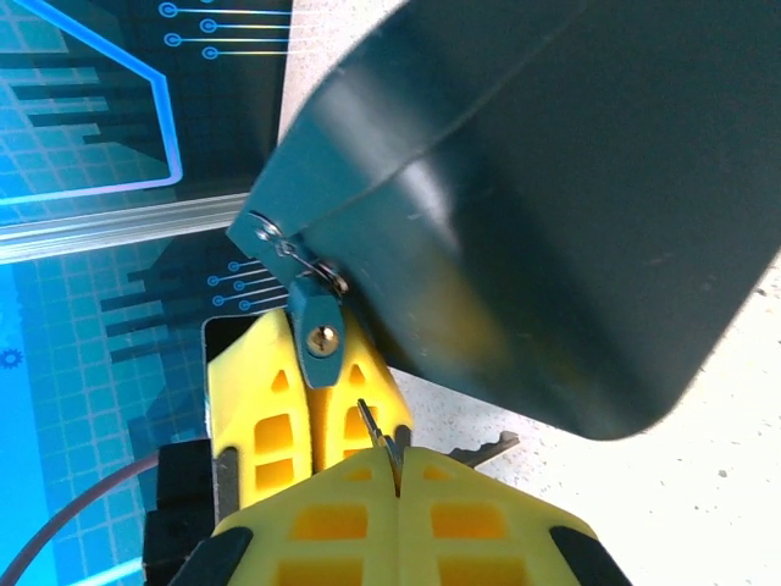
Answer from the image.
The estimated width of the padlock is 13mm.
The maximum extent of the padlock is roughly 30mm.
Relative to the camera, the padlock sits at a depth of 122mm.
Of the tabletop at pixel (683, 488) and the hasp, the camera is closer to the hasp.
